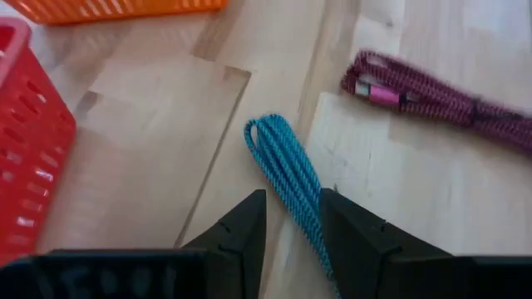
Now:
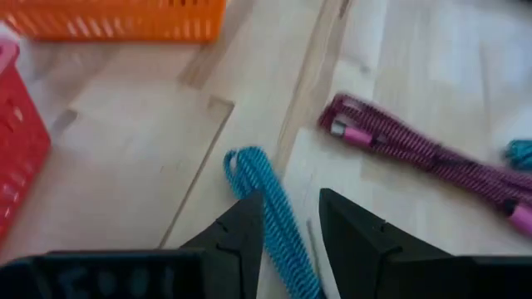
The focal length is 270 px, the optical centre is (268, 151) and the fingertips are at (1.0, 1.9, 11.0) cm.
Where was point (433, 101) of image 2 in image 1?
[469, 51]
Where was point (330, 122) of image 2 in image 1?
[353, 83]
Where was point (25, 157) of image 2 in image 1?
[53, 140]
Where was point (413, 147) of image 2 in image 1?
[447, 103]
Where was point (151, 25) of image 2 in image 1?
out of view
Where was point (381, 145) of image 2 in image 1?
[410, 104]
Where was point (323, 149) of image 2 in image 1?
[348, 112]
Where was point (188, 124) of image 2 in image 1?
[205, 98]
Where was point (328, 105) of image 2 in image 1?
[351, 64]
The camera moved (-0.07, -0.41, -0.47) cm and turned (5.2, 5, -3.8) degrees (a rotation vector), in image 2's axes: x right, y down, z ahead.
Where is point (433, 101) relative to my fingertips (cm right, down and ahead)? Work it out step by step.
Same point in image 1: (469, 51)
Lens distortion: small
Corrected for the turn = (469, 51) rotated by (-5.2, -5, 3.8) degrees = (435, 94)
Disparity in y = 94 - 101 = -7 px, too small to triangulate
Estimated depth ~ 20.4 cm
Right of the camera = (x - centre x) * depth / focal length = (433 - 268) * 20.4 / 270 = 12.5 cm
Down from the camera = (y - centre y) * depth / focal length = (101 - 151) * 20.4 / 270 = -3.8 cm
From the fingertips = (right, down, depth) - fingertips = (12.5, -3.8, 20.4) - (1.0, 1.9, 11.0) = (11.5, -5.7, 9.4) cm
Between the fingers? no
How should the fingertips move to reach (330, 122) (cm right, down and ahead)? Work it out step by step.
Same point in image 1: (353, 83)
Lens distortion: small
Corrected for the turn = (353, 83) rotated by (-5.2, -5, 3.8) degrees = (330, 115)
Disparity in y = 115 - 122 = -7 px, too small to triangulate
Estimated depth ~ 16.9 cm
Right of the camera = (x - centre x) * depth / focal length = (330 - 268) * 16.9 / 270 = 3.9 cm
Down from the camera = (y - centre y) * depth / focal length = (122 - 151) * 16.9 / 270 = -1.8 cm
From the fingertips = (right, down, depth) - fingertips = (3.9, -1.8, 16.9) - (1.0, 1.9, 11.0) = (2.9, -3.7, 5.9) cm
Between the fingers? no
